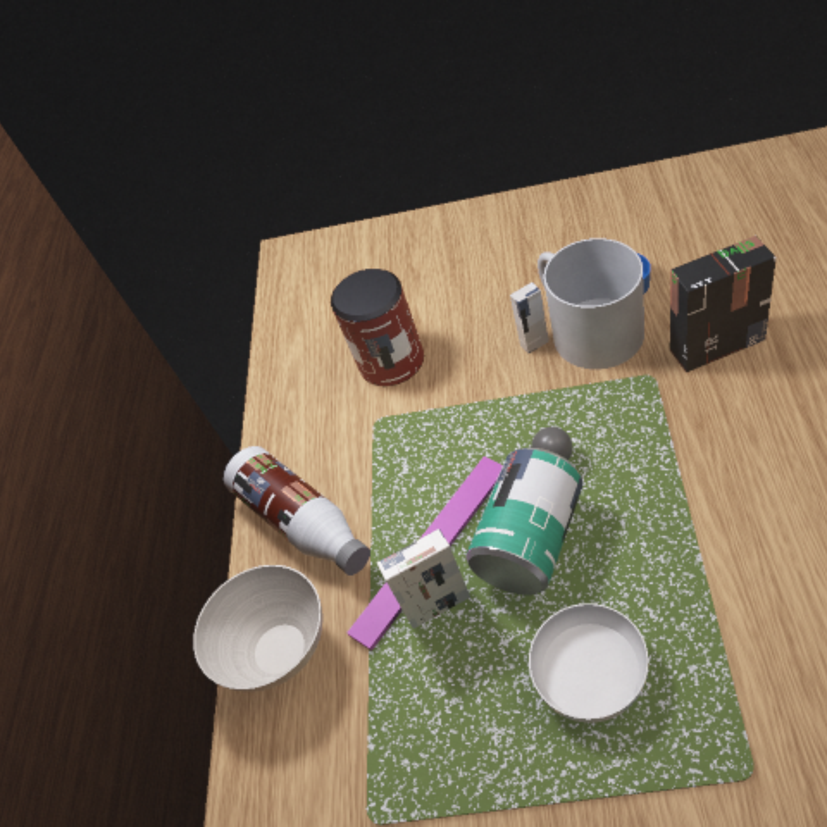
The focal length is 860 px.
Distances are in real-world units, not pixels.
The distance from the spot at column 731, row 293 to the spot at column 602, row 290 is 0.167 m.
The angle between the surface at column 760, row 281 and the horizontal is 90 deg.
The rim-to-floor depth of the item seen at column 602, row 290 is 0.085 m.
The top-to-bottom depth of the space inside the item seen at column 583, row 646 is 0.023 m.
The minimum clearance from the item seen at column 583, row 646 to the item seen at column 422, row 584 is 0.077 m.
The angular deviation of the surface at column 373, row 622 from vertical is 89 deg.
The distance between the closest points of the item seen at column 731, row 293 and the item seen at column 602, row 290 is 0.030 m.
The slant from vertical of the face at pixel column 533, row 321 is 0 deg.
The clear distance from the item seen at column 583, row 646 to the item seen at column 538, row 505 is 0.023 m.
